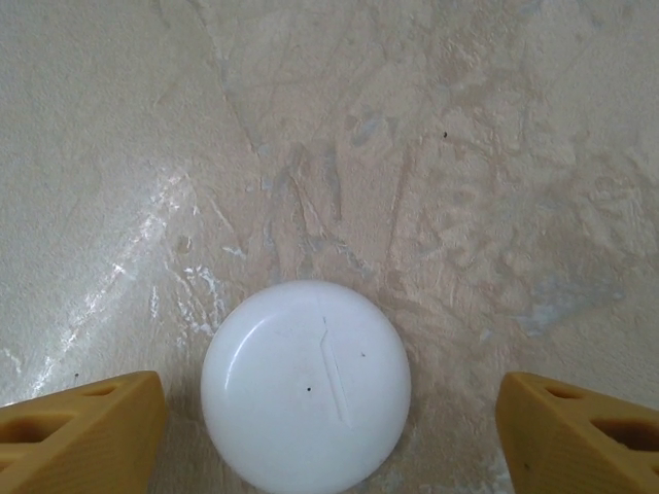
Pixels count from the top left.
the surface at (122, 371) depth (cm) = 11
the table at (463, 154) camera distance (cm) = 13
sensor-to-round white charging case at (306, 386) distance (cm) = 9
